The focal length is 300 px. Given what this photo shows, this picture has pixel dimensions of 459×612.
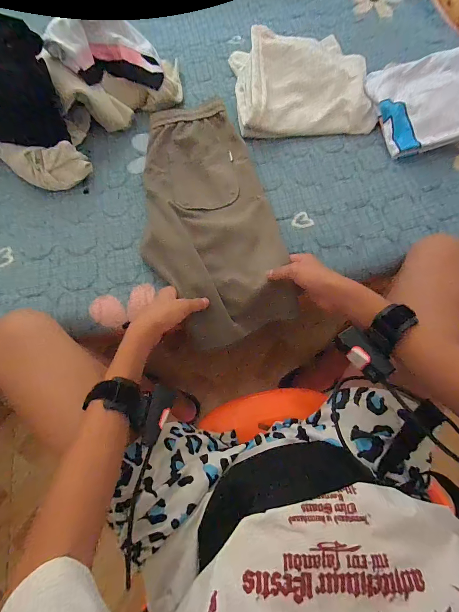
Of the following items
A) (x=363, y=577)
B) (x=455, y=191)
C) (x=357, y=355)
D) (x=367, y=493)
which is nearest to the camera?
(x=363, y=577)

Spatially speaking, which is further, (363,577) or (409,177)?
(409,177)

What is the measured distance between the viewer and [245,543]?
26.8 cm

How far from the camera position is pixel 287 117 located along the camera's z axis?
2.001 feet

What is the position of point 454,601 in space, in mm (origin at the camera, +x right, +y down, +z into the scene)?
(183, 240, 240)

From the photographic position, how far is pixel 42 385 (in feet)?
1.273

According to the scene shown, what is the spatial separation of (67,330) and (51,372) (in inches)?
3.74

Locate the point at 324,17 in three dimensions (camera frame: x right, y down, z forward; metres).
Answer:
(0.261, -0.789, 0.808)

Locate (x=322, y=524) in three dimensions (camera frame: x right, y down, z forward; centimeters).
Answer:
(8.3, 19.6, 26.5)

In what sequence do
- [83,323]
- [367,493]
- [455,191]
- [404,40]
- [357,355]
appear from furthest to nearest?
[404,40], [455,191], [83,323], [357,355], [367,493]

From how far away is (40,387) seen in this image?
38.6 cm

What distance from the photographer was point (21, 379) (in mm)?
380

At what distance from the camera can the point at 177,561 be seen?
13.17 inches

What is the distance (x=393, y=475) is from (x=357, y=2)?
1.157 meters

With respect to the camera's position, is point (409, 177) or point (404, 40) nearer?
point (409, 177)

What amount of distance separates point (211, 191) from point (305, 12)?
698 mm

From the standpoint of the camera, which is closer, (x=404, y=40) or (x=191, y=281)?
(x=191, y=281)

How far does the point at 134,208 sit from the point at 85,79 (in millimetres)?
265

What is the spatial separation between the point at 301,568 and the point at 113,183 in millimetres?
656

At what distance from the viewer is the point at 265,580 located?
25.0 cm

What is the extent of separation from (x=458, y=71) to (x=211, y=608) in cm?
93.2

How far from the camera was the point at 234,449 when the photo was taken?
42.7cm

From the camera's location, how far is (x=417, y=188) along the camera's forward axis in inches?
22.80
